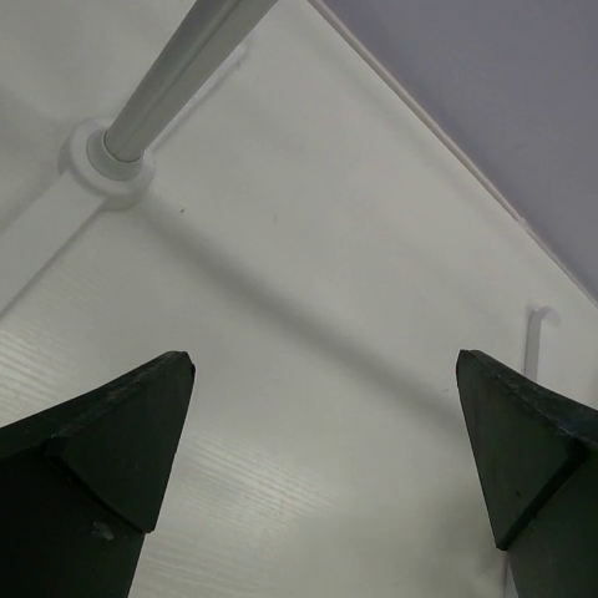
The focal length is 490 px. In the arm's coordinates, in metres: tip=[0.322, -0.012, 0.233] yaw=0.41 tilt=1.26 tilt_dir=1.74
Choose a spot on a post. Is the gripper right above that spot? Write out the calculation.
Post: pixel (216, 25)
Spot straight below the gripper: (130, 410)
Error right in the image ≈ -0.031 m (measured in the arm's xy plane; from this camera angle, the point appears right of the landing spot)
Error up in the image ≈ 0.140 m
Image right, in the arm's axes = (cos(yaw), sin(yaw)) = (cos(0.41), sin(0.41)) = (0.917, 0.399)
Image up, in the arm's axes = (-sin(yaw), cos(yaw)) = (-0.399, 0.917)
Move = error right × image right + error up × image up = -0.031 × (0.917, 0.399) + 0.140 × (-0.399, 0.917) = (-0.084, 0.116) m
New position = tip + move = (0.322, -0.012) + (-0.084, 0.116) = (0.238, 0.104) m
Distance to move = √((-0.084)² + 0.116²) = 0.143 m
Lined up (within 0.02 m)? 0.143 ≥ 0.02, so no
